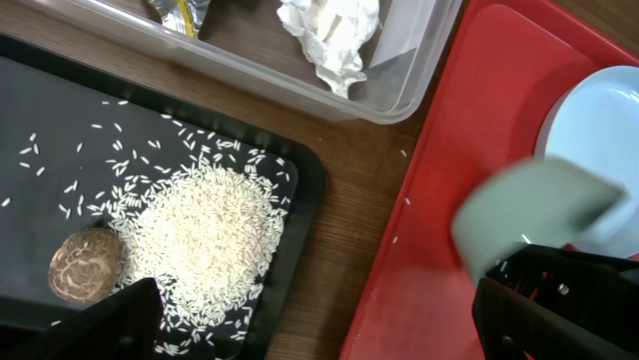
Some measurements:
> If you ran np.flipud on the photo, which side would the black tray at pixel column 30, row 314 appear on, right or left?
left
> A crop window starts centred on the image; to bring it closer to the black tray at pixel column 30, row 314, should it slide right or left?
left
